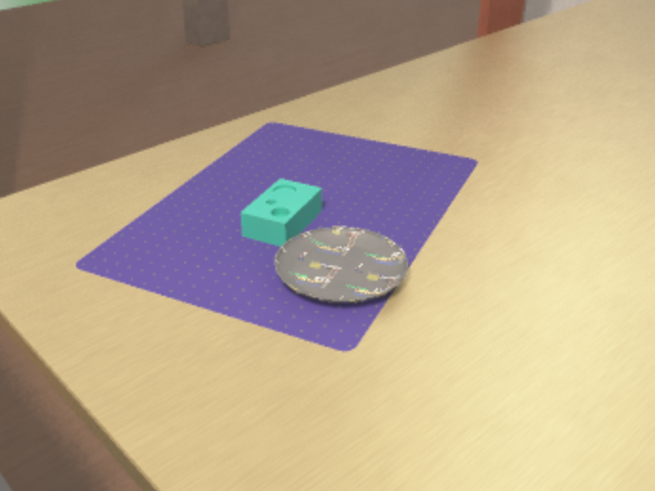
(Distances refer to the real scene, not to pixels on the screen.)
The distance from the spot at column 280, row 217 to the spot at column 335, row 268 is 10 cm.
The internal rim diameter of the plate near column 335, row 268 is 16 cm.
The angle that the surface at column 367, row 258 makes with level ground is 1°.
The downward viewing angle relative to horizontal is 32°.
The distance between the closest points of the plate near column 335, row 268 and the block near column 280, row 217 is 1 cm.
